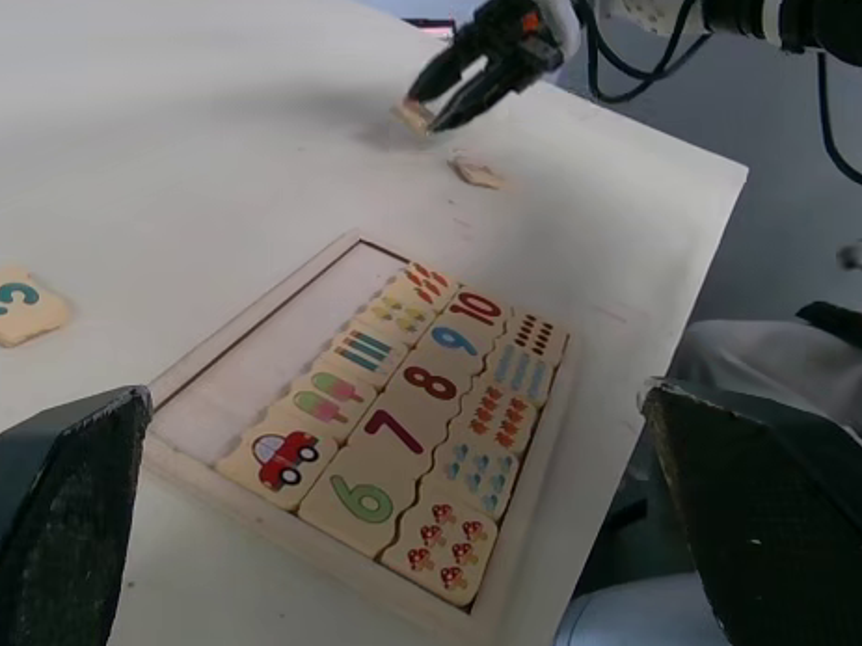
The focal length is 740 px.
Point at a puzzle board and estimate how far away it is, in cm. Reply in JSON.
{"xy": [373, 414], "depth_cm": 25.9}
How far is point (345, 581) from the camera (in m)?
0.201
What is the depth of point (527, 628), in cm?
20.6
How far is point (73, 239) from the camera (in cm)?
30.7
